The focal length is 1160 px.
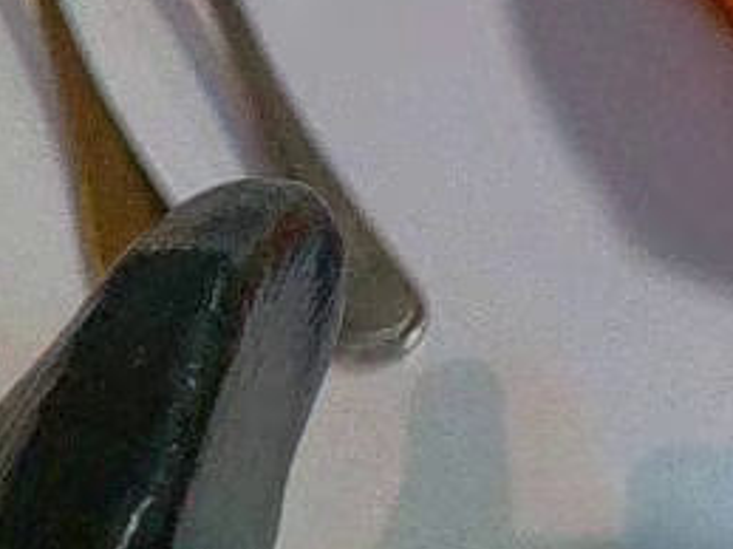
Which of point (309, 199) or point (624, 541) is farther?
point (624, 541)

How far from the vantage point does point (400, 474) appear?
0.172 m

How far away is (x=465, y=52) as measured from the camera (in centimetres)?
24.9

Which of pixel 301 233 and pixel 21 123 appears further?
pixel 21 123

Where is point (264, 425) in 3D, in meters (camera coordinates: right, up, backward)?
(-0.007, -0.010, -0.084)

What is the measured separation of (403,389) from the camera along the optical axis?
7.22 inches

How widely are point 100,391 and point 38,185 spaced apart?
5.57 inches

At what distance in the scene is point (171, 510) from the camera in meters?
0.065

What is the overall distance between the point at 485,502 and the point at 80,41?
0.410 ft

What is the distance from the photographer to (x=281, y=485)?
9.3cm

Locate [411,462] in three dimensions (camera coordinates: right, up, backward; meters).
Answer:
(0.007, -0.027, -0.173)

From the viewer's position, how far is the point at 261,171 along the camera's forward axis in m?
0.212

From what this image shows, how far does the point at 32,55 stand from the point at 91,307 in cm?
16.3

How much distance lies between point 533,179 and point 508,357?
0.153 feet

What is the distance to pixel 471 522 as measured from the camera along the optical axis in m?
0.167

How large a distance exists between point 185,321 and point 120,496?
1.3 centimetres

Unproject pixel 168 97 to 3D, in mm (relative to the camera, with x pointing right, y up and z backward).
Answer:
(-38, 34, -224)

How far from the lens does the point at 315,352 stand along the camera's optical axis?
0.339ft

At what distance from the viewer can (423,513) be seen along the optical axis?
16.7 centimetres
